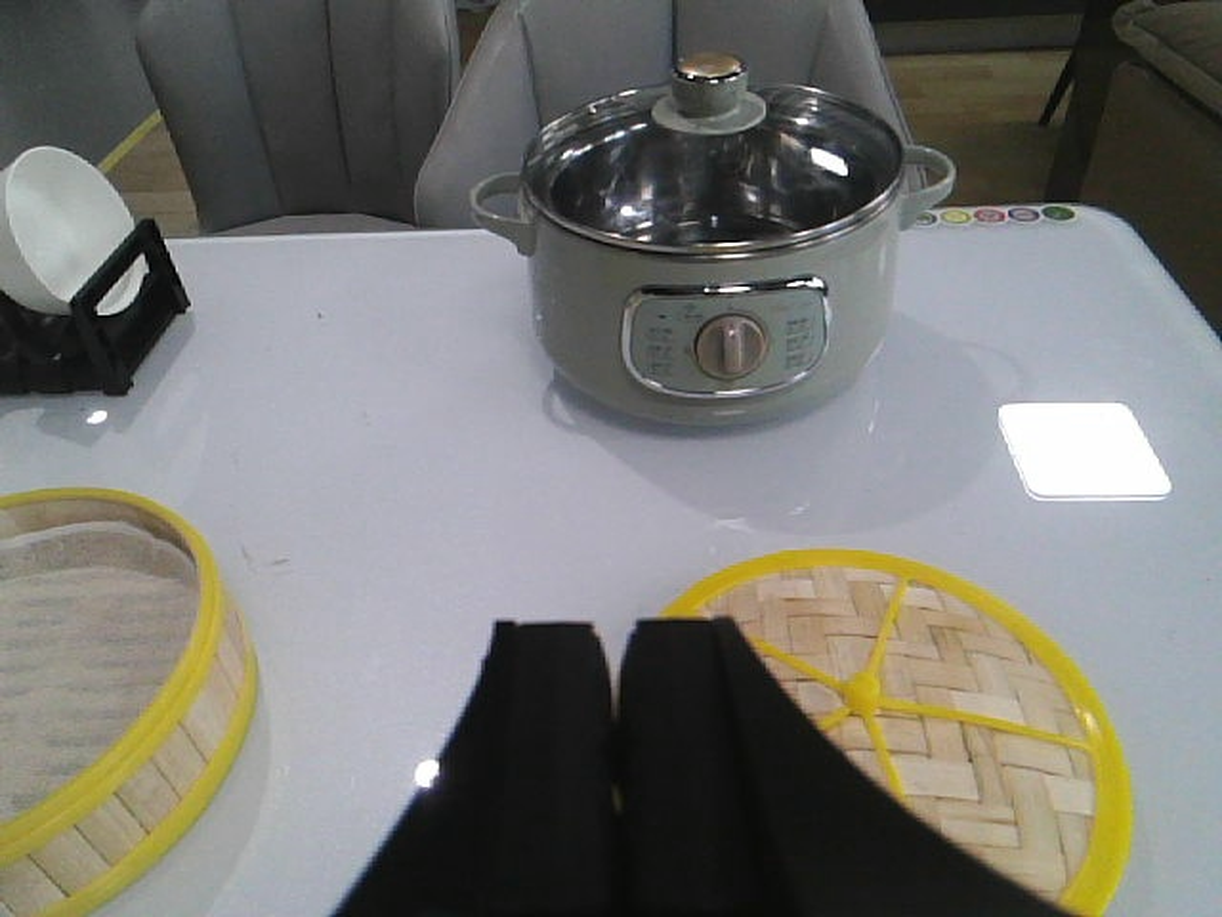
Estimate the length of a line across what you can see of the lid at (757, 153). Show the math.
Actual size: about 23.4 cm
Opposite edges: (527, 153), (902, 153)
Size in pixels = 902 - 527 = 375 px
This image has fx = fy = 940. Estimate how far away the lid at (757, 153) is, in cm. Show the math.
Distance from the camera = focal length * actual size / size in pixels = 940 * 23.4 / 375 = 58.7 cm
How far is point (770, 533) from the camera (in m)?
0.541
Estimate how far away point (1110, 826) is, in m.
0.382
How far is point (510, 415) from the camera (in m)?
0.636
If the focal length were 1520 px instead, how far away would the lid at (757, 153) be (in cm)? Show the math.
Distance from the camera = focal length * actual size / size in pixels = 1520 * 23.4 / 375 = 94.8 cm
